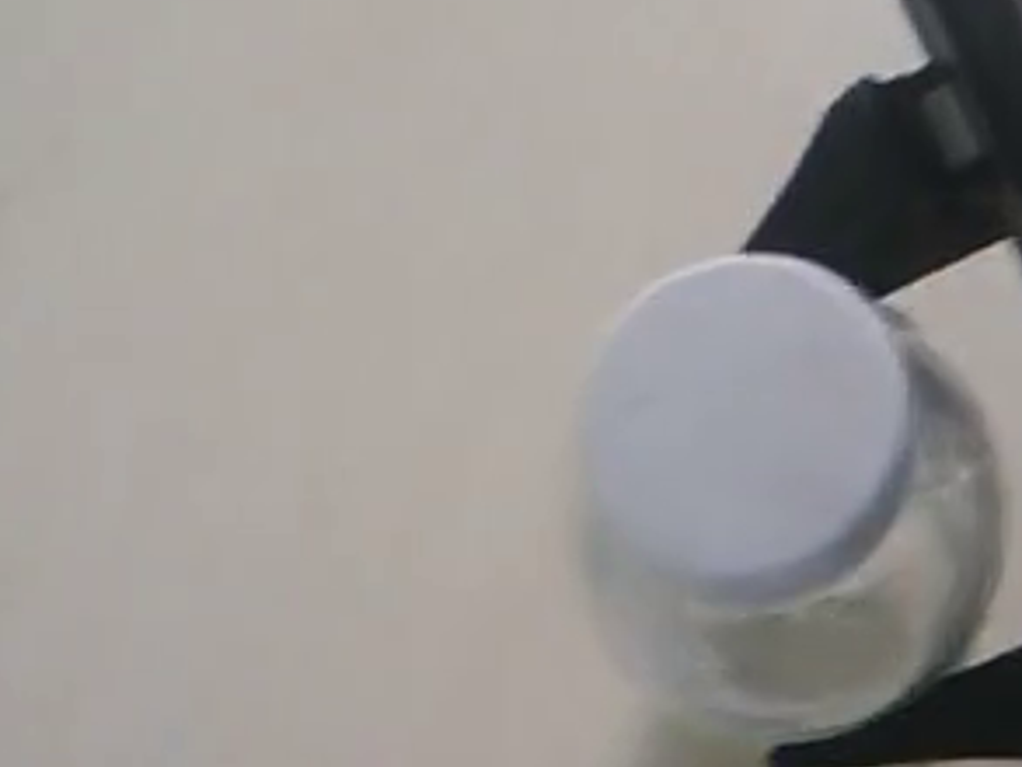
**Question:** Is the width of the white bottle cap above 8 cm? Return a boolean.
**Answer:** false

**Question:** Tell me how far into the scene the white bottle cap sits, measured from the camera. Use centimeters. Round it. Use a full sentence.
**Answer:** The distance from the camera to the white bottle cap comes out to 19 cm.

